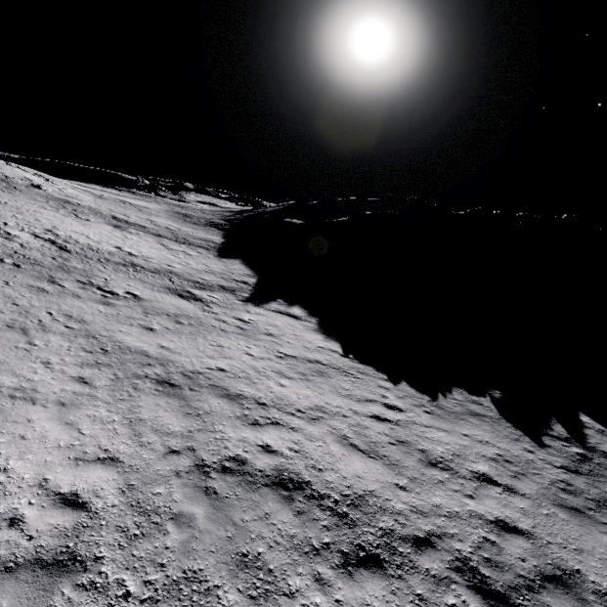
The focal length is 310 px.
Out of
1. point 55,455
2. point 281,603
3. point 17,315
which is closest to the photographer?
point 281,603

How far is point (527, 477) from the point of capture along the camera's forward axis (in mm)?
8945

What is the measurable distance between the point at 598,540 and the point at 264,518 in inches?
307

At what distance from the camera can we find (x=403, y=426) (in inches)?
406

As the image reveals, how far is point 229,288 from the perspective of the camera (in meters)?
22.1

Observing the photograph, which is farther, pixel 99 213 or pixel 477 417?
pixel 99 213

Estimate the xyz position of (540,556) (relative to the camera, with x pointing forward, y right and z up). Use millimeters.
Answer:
(6686, 5031, -5386)

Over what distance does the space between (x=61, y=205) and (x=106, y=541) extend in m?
39.1

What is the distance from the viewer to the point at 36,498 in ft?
18.9

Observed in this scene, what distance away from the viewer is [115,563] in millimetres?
5138

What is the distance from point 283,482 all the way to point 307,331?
10248 mm

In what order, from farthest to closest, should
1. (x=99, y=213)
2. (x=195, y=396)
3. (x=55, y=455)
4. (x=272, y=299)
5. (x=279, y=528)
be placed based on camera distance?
(x=99, y=213)
(x=272, y=299)
(x=195, y=396)
(x=55, y=455)
(x=279, y=528)

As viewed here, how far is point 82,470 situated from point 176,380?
382cm

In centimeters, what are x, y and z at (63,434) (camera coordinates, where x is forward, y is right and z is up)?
(721, -549, -299)

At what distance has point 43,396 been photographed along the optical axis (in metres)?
8.11

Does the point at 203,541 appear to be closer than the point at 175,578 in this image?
No

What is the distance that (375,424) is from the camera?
10180 millimetres

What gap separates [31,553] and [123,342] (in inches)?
297

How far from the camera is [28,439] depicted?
6841 millimetres

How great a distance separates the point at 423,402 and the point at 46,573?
36.8 feet

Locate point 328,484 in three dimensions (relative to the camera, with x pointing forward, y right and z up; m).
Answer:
(7.52, 0.61, -4.32)

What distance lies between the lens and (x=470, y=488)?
8.23 metres

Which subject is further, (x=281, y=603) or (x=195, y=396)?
(x=195, y=396)
